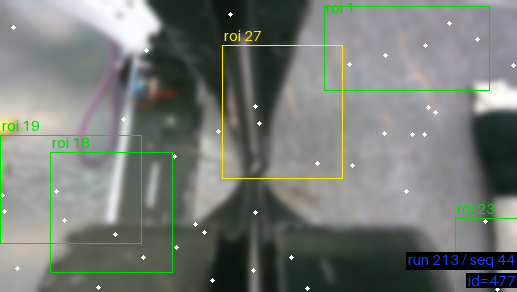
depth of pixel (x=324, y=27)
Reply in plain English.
50.5 cm from the camera.
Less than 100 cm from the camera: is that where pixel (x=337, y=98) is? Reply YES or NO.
YES
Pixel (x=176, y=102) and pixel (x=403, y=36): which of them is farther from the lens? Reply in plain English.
I'd go with pixel (x=403, y=36).
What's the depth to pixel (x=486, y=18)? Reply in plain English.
Depth: 54.0 cm.
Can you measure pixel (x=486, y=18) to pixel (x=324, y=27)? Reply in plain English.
Approximately 34.6 cm.
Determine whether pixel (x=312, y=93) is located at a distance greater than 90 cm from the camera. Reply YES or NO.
NO
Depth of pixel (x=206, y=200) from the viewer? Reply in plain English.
It's roughly 43.5 cm from the lens.
